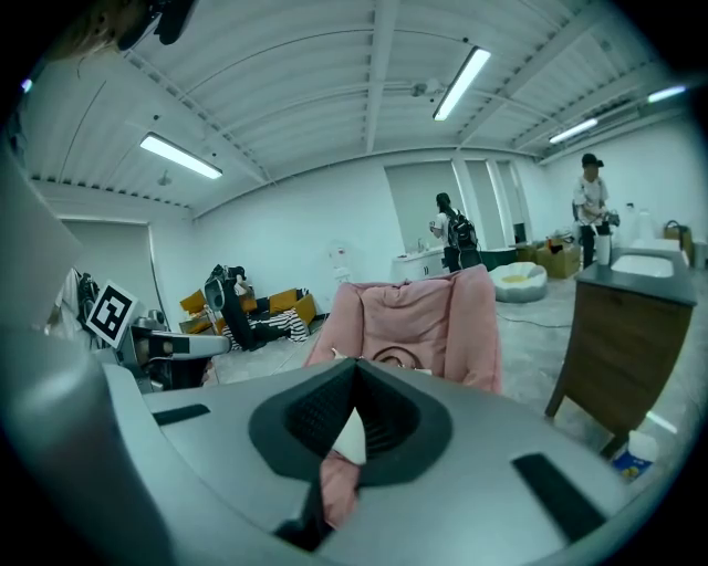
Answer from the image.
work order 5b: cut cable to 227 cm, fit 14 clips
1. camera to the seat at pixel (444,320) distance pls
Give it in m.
0.51 m
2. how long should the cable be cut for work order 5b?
the cable should be cut to 227 cm.
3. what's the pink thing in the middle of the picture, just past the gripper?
a pink padded chair
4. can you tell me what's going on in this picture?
it's a fisheye view from a gripper in a bright white room, with a pink padded chair in front, a couple of people standing in the back and furniture and clutter around.
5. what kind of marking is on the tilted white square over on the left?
a black and white square marker pattern
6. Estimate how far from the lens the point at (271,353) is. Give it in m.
1.99 m
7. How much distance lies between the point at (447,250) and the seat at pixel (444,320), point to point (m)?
1.73 m
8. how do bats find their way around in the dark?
most bats use echolocation, making high-pitched sounds and listening for the echoes.
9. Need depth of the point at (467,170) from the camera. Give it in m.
2.66 m
